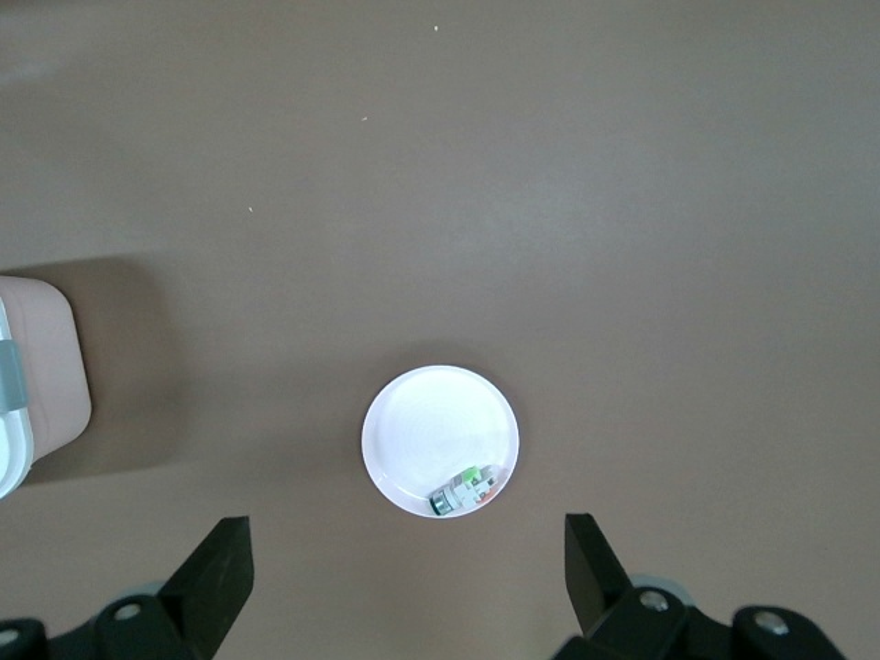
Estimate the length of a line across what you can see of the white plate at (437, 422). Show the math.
Real span ≈ 18.2 cm
Opposite edges: (367, 467), (510, 408)
Span in the image = √((510 − 367)² + (467 − 408)²) = 155 px
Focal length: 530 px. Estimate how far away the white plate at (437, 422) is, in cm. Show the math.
Distance from the camera = focal length × real span / span in the image = 530 × 18.2 / 155 = 62.2 cm
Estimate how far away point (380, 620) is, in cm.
66.3
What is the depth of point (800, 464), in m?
0.645
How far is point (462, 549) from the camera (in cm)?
65.4
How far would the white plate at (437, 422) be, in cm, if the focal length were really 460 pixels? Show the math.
Distance from the camera = focal length × real span / span in the image = 460 × 18.2 / 155 = 54.0 cm
